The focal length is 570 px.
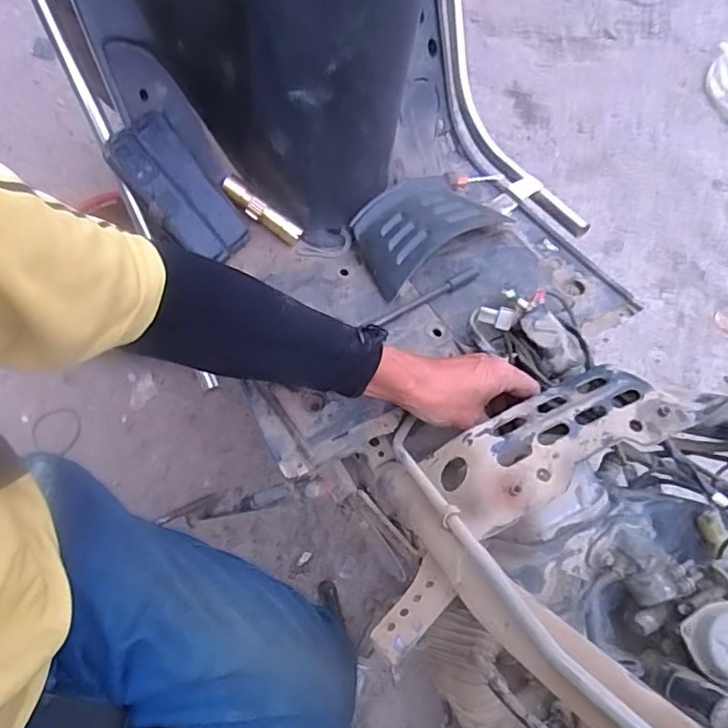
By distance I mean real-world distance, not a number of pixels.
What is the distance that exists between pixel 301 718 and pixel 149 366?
582mm

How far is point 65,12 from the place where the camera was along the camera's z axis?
22.38 inches

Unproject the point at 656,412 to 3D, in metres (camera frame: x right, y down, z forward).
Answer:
(0.246, 0.046, 0.516)

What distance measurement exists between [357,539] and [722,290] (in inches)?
31.26

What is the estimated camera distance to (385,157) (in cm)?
68.2

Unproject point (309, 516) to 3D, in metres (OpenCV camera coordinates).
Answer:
(-0.084, 0.232, 0.828)

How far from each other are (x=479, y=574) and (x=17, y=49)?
1.256m

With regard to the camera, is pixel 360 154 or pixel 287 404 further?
pixel 360 154

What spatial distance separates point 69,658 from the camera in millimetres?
461

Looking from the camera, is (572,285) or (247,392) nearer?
(247,392)

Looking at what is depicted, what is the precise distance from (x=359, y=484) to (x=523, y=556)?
18.8 centimetres

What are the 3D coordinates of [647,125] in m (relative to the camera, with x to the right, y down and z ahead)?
(0.538, -0.446, 1.258)

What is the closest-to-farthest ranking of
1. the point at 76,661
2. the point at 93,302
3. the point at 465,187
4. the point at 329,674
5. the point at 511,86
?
the point at 93,302 < the point at 76,661 < the point at 329,674 < the point at 465,187 < the point at 511,86

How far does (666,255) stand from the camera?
3.735ft

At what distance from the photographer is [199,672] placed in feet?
1.591

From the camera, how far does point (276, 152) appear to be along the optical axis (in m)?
0.637

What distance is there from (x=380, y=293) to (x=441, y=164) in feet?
0.767

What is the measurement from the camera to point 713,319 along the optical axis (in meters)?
1.086

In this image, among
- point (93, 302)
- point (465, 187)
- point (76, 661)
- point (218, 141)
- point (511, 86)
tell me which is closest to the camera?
point (93, 302)

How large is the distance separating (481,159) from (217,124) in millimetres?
342

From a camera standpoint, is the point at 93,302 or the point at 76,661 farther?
the point at 76,661

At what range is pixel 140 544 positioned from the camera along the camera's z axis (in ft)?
1.655

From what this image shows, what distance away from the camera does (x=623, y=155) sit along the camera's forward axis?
4.037 ft
